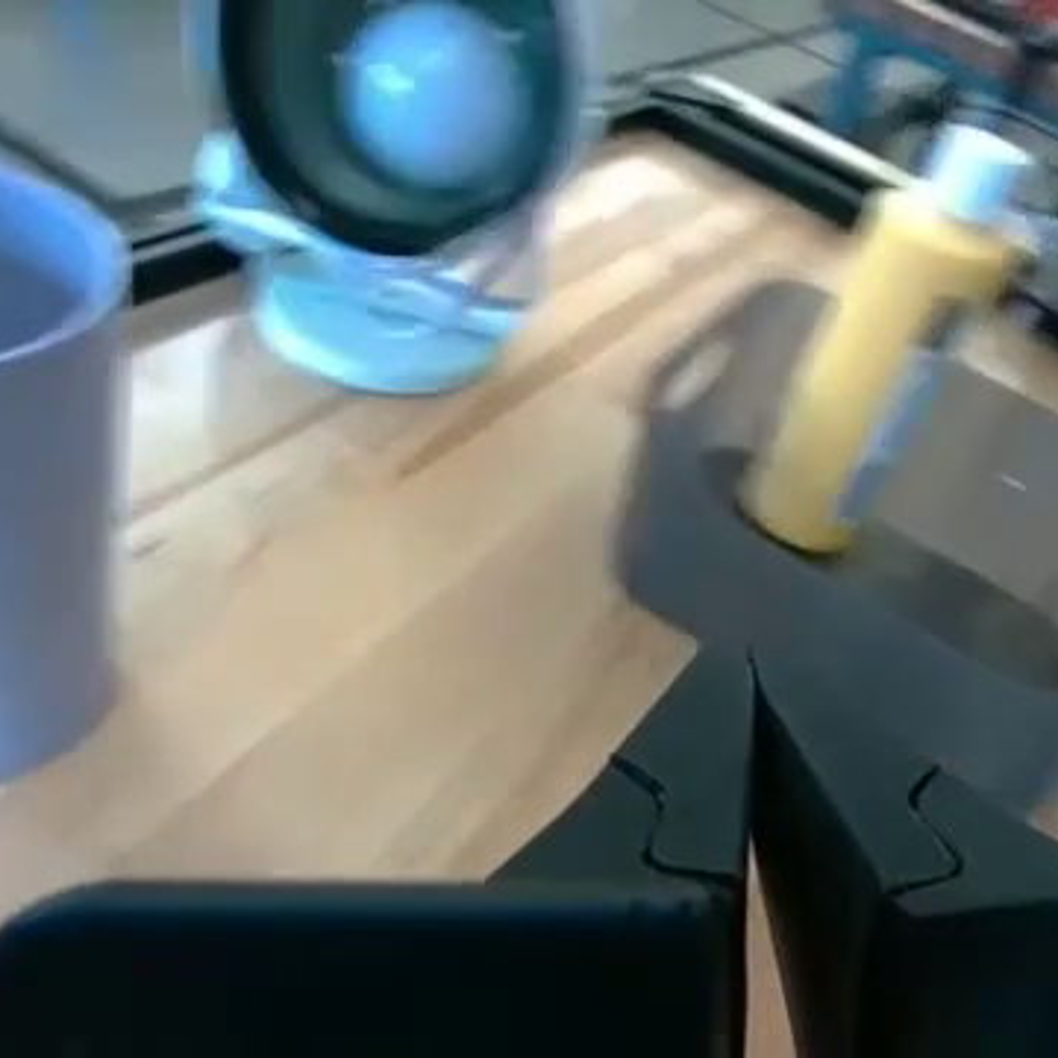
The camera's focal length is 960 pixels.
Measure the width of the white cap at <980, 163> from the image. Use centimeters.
2.9 cm.
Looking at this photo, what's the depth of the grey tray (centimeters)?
40.8 cm.
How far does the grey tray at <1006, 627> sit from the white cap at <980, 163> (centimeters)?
19.6 cm.
